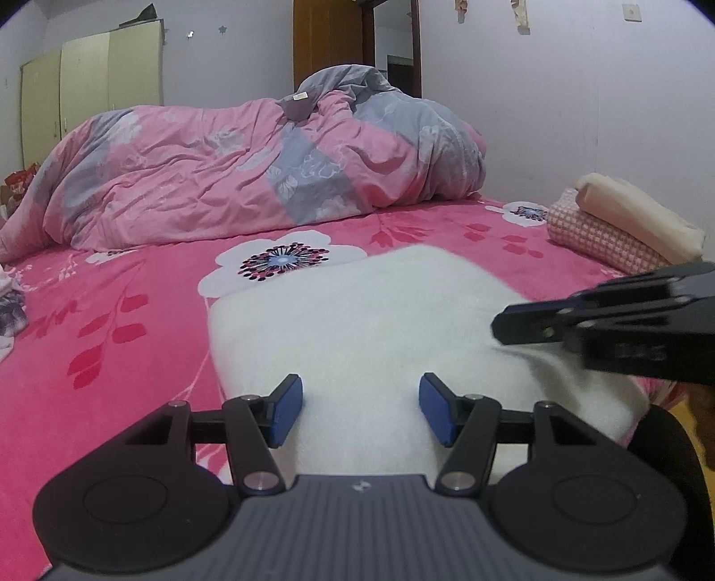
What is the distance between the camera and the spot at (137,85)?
approximately 1412 mm
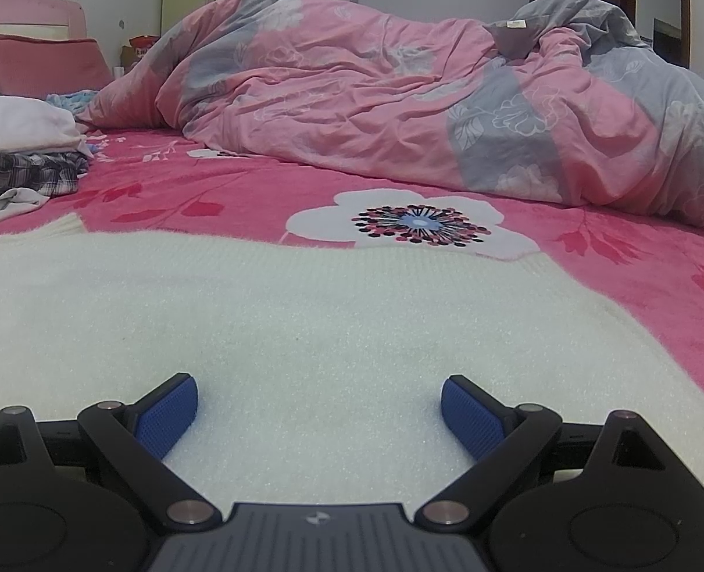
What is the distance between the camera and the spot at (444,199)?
approximately 521 mm
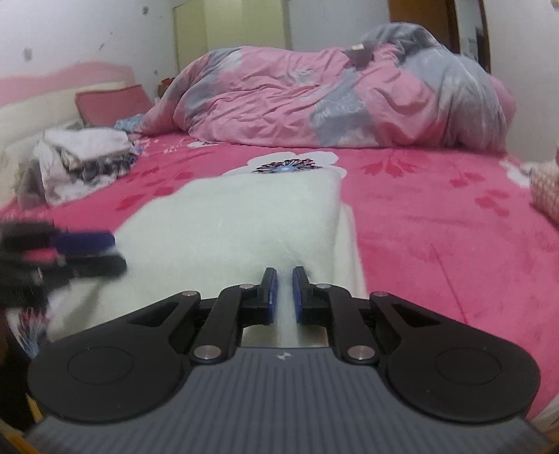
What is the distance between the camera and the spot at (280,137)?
approximately 655 mm
